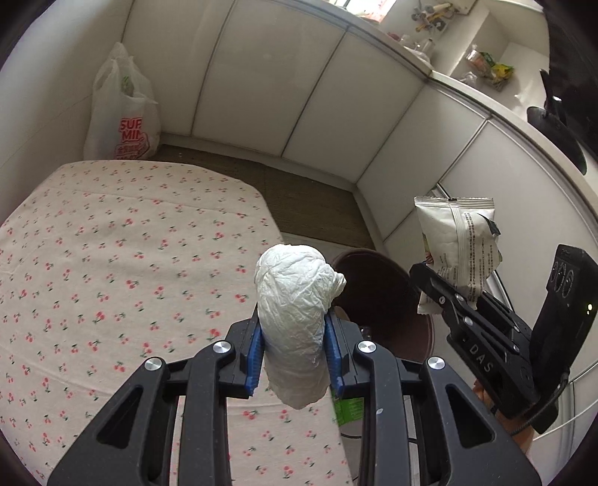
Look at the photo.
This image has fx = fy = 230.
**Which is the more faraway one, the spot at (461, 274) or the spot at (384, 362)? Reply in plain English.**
The spot at (461, 274).

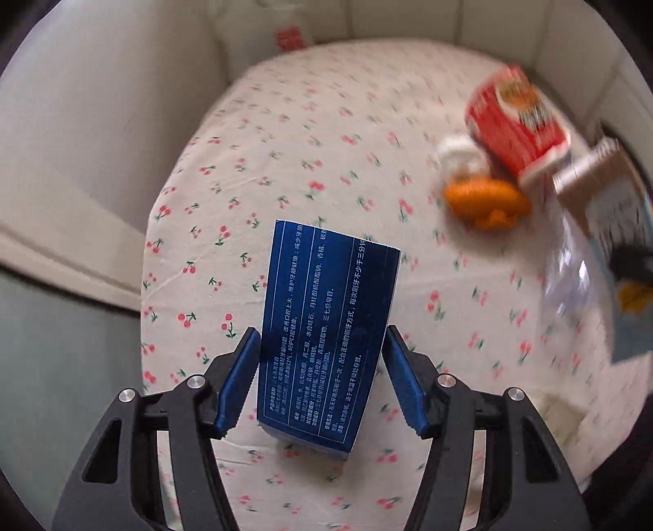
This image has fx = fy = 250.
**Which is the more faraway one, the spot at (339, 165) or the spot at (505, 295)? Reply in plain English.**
The spot at (339, 165).

